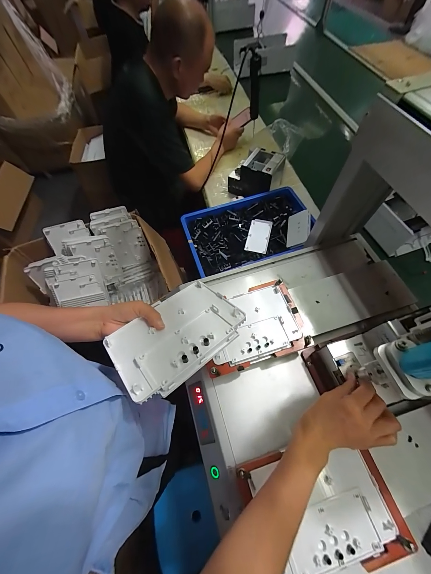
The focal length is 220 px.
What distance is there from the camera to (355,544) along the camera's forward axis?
0.316 m

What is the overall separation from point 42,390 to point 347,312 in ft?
1.803

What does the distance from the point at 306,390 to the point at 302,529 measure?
0.686 ft

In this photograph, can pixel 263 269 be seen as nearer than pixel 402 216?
Yes

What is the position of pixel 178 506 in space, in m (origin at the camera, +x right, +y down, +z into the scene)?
(-0.120, 0.716, 0.723)

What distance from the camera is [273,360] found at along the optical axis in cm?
49.2

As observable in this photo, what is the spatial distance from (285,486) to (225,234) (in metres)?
0.672

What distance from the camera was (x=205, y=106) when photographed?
4.375ft

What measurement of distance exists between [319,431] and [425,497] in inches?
8.94

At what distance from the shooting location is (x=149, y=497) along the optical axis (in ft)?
1.301

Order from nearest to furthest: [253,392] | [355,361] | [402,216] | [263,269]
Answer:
[355,361] → [253,392] → [263,269] → [402,216]

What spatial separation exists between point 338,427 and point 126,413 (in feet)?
0.993

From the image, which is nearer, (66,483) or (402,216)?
(66,483)

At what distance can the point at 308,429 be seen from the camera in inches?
12.92

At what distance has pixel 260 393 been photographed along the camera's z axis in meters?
0.471

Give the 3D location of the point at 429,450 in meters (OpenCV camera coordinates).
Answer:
(0.371, 0.283, 0.383)

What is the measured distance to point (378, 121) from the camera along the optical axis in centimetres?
37.0

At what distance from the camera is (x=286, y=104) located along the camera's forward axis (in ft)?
5.460

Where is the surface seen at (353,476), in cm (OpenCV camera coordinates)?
(21.9, 30.0, 35.0)

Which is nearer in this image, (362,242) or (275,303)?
(275,303)

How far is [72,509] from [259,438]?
1.133 feet

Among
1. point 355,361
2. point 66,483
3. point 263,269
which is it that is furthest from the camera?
point 263,269

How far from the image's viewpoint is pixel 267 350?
443mm
